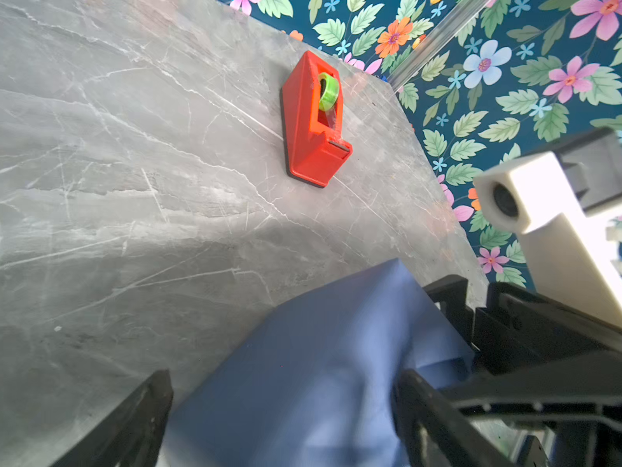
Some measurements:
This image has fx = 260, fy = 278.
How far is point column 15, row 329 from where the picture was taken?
Its depth is about 13.5 cm.

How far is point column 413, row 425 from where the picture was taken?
Its depth is about 8.8 cm.

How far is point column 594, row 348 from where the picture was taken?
Its depth is about 12.1 cm.

